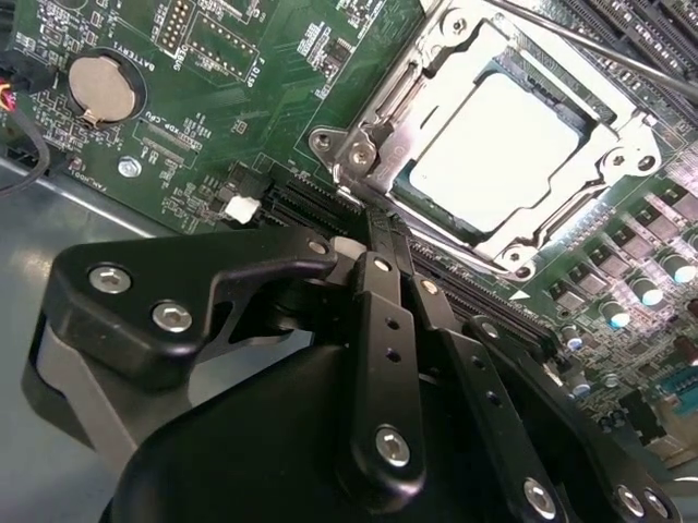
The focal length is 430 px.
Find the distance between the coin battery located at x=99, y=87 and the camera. approx. 13.1 centimeters
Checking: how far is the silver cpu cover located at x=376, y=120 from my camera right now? approx. 13.4 centimeters
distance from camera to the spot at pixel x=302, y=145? approx. 14.6 centimeters
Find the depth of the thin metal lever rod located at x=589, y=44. approx. 12.4 centimeters
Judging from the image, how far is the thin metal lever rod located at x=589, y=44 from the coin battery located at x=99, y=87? approx. 14.7 centimeters
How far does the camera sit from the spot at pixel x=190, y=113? approx. 14.1 centimeters
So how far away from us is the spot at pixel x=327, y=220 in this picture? approx. 16.1 centimeters
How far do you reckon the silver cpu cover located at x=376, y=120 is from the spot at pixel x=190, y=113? approx. 6.1 centimeters
